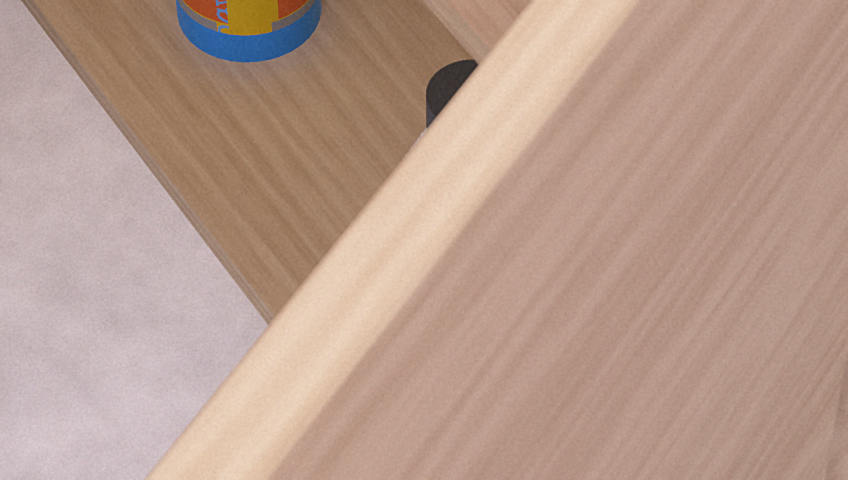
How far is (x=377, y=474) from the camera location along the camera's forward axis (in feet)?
1.45

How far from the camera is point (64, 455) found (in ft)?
3.44

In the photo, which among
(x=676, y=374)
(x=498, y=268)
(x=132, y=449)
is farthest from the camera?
(x=132, y=449)

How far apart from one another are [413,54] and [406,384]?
2.365 feet

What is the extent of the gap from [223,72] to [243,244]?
85 millimetres

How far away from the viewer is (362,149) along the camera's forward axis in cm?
112.1

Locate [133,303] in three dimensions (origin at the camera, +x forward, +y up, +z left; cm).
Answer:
(108.9, -2.3, 10.5)

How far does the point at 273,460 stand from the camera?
0.40m

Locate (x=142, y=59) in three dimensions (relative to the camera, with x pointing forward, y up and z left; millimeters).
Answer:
(1150, 69, 107)

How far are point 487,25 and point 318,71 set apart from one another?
0.34 meters

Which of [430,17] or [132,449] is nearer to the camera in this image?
[132,449]

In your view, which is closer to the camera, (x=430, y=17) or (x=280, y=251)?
(x=280, y=251)

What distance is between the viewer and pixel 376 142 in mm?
1123

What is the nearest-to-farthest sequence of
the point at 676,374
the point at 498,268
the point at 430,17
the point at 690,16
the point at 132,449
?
the point at 498,268 → the point at 690,16 → the point at 676,374 → the point at 132,449 → the point at 430,17

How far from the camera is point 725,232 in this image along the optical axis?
1.842ft

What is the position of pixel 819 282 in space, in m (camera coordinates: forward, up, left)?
(0.649, -0.009, -0.085)

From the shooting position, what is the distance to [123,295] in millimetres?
1092

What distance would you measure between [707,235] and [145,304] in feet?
1.84

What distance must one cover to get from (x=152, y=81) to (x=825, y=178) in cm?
56.2

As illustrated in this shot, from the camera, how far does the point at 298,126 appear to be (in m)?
1.13

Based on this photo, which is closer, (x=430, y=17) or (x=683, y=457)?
(x=683, y=457)

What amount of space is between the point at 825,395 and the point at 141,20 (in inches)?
20.26

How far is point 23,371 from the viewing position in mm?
1070
